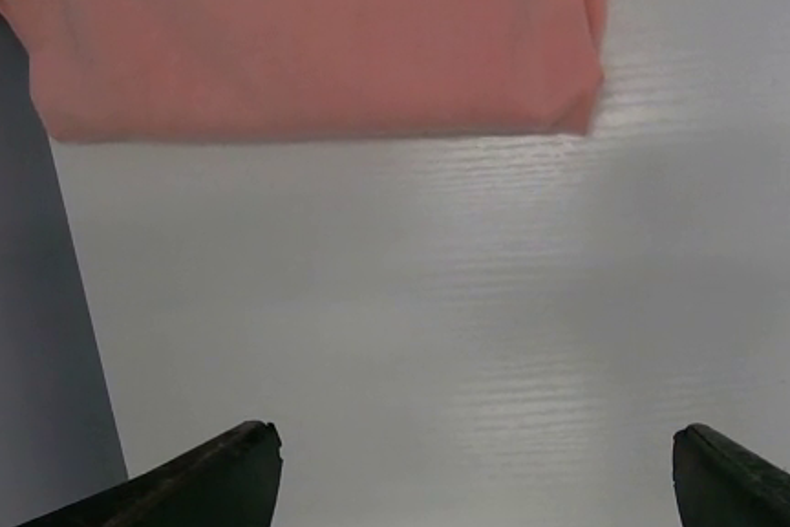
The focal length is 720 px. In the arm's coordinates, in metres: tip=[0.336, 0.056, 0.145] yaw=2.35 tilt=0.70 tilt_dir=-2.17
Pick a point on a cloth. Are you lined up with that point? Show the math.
Cloth: at (170, 21)
Going straight down, the gripper lands at: (542, 326)
Error right in the picture ≈ -0.123 m
Error up in the picture ≈ 0.109 m
Picture right, in the arm's axes = (cos(yaw), sin(yaw)) = (cos(2.35), sin(2.35)) = (-0.703, 0.711)
Picture up, in the arm's axes = (-sin(yaw), cos(yaw)) = (-0.711, -0.703)
Move = error right * picture right + error up * picture up = -0.123 * (-0.703, 0.711) + 0.109 * (-0.711, -0.703) = (0.009, -0.164) m
Goal = tip + move = (0.336, 0.056) + (0.009, -0.164) = (0.345, -0.108) m
Length of the move = sqrt(0.009^2 + (-0.164)^2) = 0.164 m
Lined up (within 0.02 m)? 0.164 >= 0.02, so no
